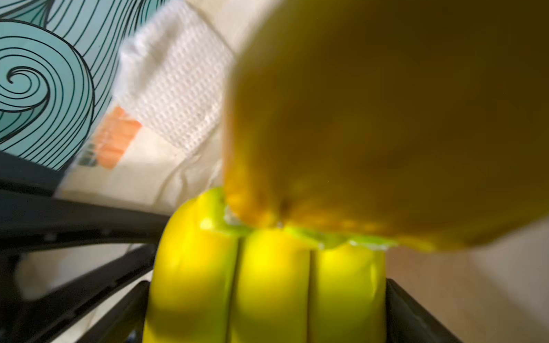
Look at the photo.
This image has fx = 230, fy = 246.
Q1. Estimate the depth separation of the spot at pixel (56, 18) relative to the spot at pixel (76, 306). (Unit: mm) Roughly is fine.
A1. Approximately 247 mm.

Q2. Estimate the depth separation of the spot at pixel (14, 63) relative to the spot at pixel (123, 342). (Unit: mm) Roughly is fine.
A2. Approximately 249 mm.

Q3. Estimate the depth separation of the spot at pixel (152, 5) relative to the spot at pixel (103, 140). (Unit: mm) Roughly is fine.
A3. Approximately 351 mm.

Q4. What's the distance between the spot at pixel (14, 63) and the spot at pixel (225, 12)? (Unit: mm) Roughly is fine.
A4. Approximately 456 mm.

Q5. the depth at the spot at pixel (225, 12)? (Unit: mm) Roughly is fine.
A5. Approximately 74 mm.

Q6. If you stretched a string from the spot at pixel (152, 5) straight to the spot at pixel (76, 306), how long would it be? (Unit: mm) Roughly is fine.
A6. Approximately 509 mm.

